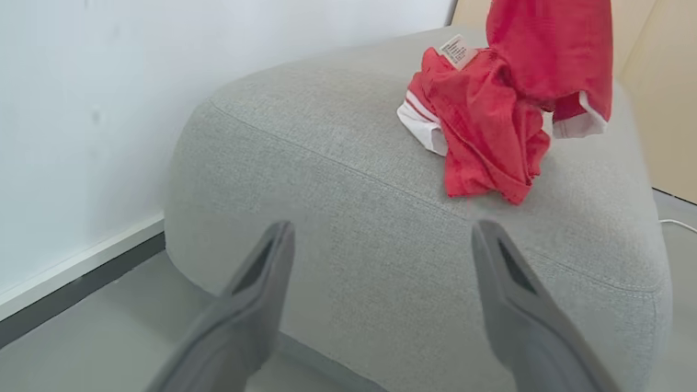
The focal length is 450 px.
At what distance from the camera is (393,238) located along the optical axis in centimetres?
41.3

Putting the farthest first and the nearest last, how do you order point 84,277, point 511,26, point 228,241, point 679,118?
point 679,118 → point 84,277 → point 228,241 → point 511,26

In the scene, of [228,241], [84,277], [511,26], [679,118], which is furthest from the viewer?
[679,118]

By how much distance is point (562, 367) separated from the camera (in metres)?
0.074

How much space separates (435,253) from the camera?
1.318ft

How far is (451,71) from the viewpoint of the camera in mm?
434

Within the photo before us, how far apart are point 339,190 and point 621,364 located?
11.75 inches

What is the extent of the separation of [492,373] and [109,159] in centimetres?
50.8

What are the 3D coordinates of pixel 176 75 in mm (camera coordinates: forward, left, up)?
(615, 226, 158)

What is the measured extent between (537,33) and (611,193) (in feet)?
0.640

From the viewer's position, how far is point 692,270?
41.05 inches

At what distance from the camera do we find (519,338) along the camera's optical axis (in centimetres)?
8.3

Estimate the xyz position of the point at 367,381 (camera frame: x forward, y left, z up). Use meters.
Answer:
(0.488, -0.022, -0.208)

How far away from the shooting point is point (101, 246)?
607 mm

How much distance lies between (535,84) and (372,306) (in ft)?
0.840

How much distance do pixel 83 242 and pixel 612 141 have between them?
71.5 cm

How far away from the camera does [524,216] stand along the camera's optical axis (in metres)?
0.400

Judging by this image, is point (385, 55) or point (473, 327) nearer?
point (473, 327)

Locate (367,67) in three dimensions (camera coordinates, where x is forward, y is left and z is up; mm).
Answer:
(598, -27, 168)

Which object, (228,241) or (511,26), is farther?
(228,241)

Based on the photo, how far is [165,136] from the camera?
637 mm

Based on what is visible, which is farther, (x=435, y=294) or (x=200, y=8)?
(x=200, y=8)

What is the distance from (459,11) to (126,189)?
1198 mm
